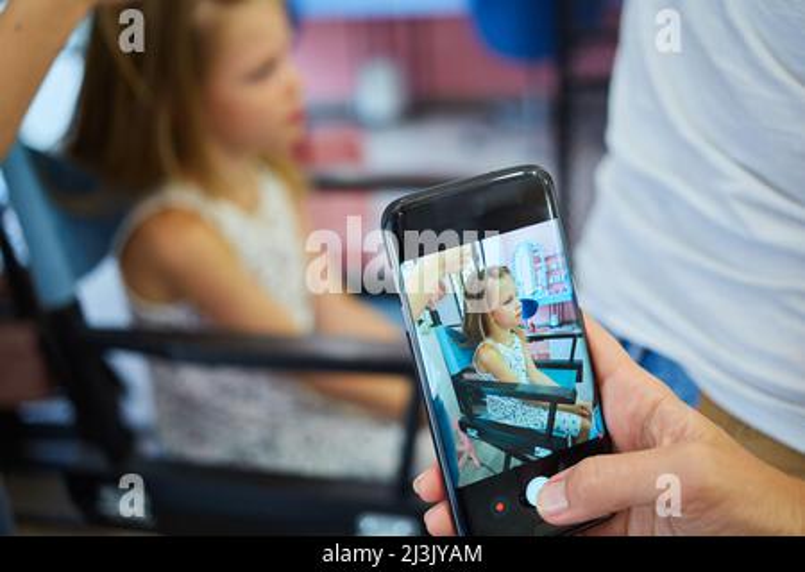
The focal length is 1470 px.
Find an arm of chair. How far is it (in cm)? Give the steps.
Pixel: (278, 360)
Edge pixels: (84, 328), (417, 395)
Apparent size = sqrt((417 - 84)**2 + (395 - 328)**2) = 340 px
True size ~ 35.4 cm
Distance = focal length * true size / apparent size = 1470 * 35.4 / 340 = 153.1 cm
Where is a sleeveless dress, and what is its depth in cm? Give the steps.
Pixel: (253, 394)
Edge pixels: (177, 186), (306, 472)
Apparent size = sqrt((306 - 177)**2 + (472 - 186)**2) = 314 px
True size ~ 37.6 cm
Distance = focal length * true size / apparent size = 1470 * 37.6 / 314 = 176.0 cm
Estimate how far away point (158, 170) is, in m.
1.713
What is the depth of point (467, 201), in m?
1.048
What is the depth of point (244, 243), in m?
1.809
